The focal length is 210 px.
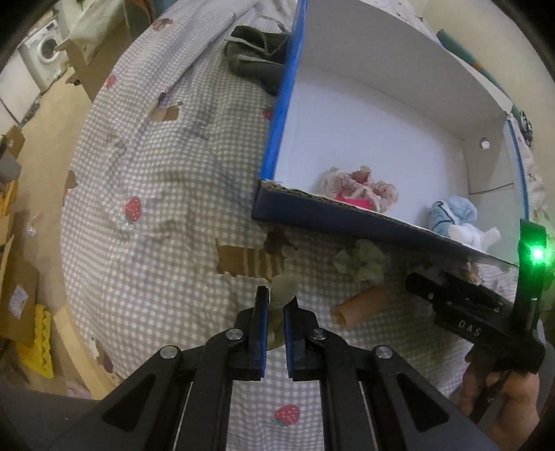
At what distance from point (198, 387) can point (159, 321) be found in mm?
116

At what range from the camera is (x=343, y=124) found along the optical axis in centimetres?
21.1

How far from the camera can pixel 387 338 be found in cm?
16.5

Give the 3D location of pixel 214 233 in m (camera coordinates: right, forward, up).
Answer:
(-0.052, 0.176, 0.002)

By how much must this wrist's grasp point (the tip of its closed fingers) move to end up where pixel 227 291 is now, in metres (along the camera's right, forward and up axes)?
(-0.037, 0.032, -0.009)

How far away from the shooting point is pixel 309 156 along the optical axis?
20.3cm

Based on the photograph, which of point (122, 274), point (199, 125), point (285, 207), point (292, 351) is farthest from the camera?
point (199, 125)

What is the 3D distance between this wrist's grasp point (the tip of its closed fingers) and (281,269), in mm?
46

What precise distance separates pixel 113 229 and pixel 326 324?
21.3 centimetres

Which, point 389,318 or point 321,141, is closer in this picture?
point 389,318

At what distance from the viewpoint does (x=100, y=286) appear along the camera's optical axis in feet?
0.454

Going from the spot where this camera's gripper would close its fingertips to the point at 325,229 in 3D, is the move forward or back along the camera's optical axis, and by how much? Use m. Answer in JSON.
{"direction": "forward", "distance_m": 0.036}

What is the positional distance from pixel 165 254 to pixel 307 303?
0.126 meters

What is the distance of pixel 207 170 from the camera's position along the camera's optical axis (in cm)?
18.9

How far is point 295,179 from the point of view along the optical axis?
19.9 centimetres

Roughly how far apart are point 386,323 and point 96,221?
0.306 meters

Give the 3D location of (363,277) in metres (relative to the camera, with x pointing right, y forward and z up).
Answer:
(0.070, 0.158, -0.033)

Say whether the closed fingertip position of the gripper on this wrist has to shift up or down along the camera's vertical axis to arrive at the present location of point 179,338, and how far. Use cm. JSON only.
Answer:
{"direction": "down", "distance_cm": 4.2}

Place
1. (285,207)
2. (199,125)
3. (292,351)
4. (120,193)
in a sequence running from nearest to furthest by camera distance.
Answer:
(292,351) < (285,207) < (120,193) < (199,125)

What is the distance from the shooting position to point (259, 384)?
0.424 ft

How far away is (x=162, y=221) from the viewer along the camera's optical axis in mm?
172

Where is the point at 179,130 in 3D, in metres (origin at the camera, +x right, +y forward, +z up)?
(-0.105, 0.196, 0.116)

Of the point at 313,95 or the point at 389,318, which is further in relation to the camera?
the point at 313,95

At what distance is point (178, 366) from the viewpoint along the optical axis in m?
0.059

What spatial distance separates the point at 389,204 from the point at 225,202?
0.490 ft

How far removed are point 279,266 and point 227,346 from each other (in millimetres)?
108

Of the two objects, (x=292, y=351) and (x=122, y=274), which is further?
(x=122, y=274)
